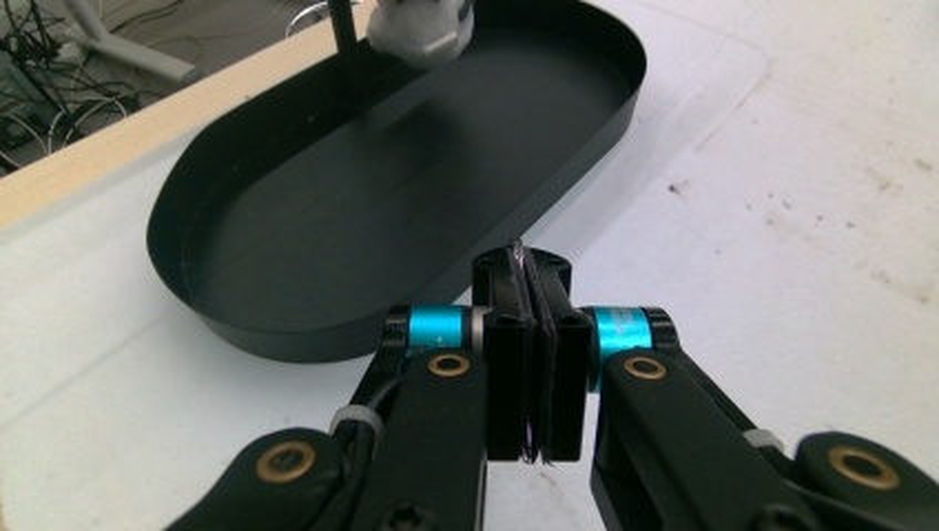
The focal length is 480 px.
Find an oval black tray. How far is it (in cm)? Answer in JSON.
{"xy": [379, 171], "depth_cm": 26.5}
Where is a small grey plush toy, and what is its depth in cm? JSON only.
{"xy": [419, 27], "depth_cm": 24.5}
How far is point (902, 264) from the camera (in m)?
0.227
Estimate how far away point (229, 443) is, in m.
0.181
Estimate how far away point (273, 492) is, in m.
0.047
